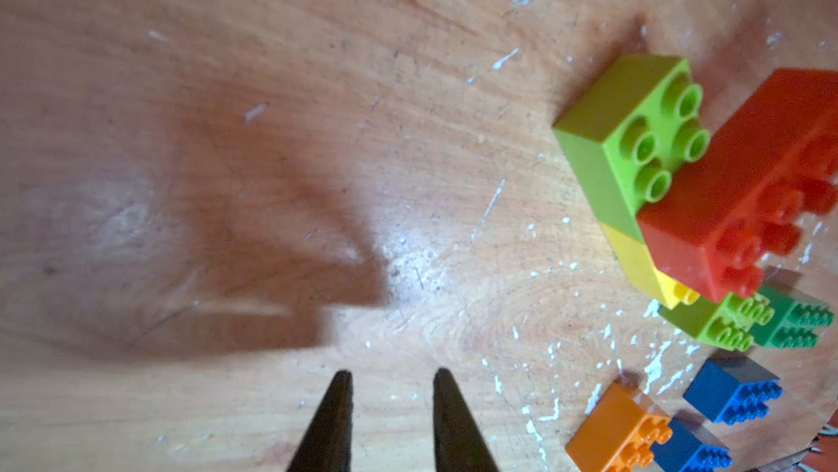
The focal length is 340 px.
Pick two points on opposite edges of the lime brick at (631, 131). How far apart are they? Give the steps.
Real size ≈ 3.9 cm
Edges: (581, 97), (681, 166)
Size in the image = √((681 − 581)² + (166 − 97)²) = 121 px
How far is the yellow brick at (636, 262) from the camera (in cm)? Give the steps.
Real size ≈ 4.4 cm
Edges: (604, 232), (679, 302)
Size in the image = √((679 − 604)² + (302 − 232)²) = 103 px
Distance = focal length × real size / size in the image = 340 × 4.4 / 103 = 14.5 cm
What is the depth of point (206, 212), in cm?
8.0
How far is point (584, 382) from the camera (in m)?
0.176
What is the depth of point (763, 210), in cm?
9.6
